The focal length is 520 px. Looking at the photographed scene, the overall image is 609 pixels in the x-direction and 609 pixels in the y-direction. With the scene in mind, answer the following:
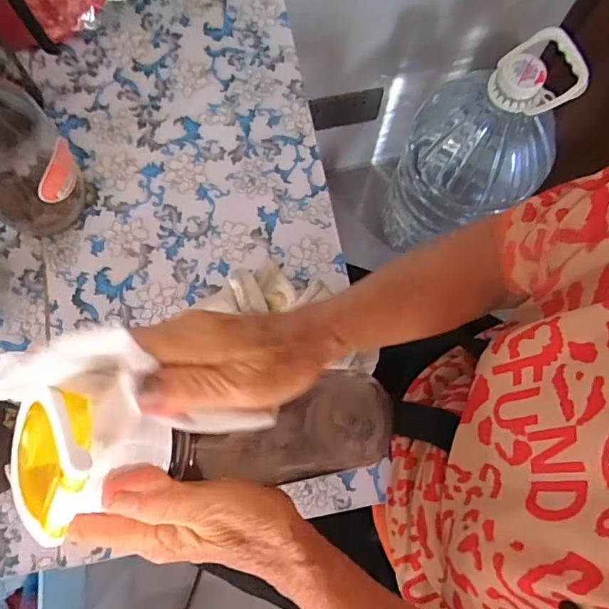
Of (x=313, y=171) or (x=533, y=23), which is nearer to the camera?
(x=313, y=171)

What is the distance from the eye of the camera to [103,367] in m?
0.236

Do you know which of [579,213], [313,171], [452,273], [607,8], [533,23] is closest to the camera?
[579,213]

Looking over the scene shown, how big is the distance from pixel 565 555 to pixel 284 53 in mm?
556

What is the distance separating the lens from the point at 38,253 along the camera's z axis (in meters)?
0.521

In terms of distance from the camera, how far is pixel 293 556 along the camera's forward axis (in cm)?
26.9

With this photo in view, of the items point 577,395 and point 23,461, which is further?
point 577,395

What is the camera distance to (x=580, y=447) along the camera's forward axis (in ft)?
0.849

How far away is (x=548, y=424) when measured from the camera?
0.285 metres

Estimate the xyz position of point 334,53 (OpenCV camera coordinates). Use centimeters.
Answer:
(4.4, -37.7, 78.6)

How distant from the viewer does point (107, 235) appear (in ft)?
1.732

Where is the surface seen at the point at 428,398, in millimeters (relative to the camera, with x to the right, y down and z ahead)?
(112, 85, 470)

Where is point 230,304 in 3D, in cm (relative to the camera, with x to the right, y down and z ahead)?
(-6.8, 0.0, 48.0)

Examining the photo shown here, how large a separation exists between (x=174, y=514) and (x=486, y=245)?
260 millimetres

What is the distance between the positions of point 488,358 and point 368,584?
0.528 ft

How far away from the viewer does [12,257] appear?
1.702ft

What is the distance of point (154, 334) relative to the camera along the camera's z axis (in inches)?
9.52

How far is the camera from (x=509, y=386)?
0.327 meters

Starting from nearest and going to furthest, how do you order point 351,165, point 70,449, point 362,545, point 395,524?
point 70,449, point 395,524, point 362,545, point 351,165

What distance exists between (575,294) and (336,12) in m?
0.558

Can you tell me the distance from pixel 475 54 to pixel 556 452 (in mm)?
819

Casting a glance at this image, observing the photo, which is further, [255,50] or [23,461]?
[255,50]

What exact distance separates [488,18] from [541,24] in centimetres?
9.5
